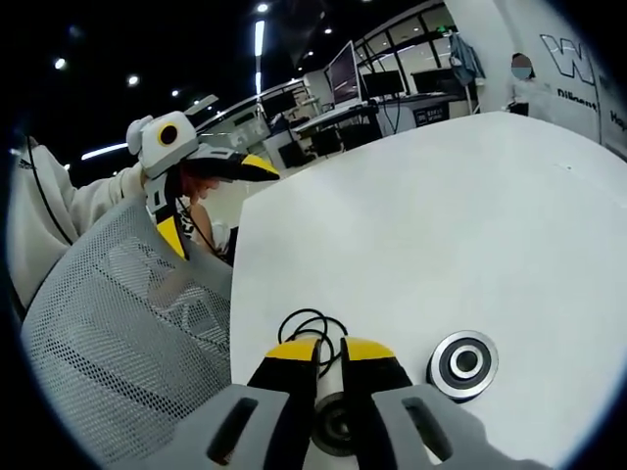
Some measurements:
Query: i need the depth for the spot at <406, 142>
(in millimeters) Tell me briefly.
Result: Approximately 445 mm.
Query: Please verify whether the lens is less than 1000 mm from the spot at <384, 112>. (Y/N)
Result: N
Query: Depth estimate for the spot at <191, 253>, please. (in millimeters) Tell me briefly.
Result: Maybe 235 mm.
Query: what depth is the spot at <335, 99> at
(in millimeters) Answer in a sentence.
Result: It's 777 mm away.
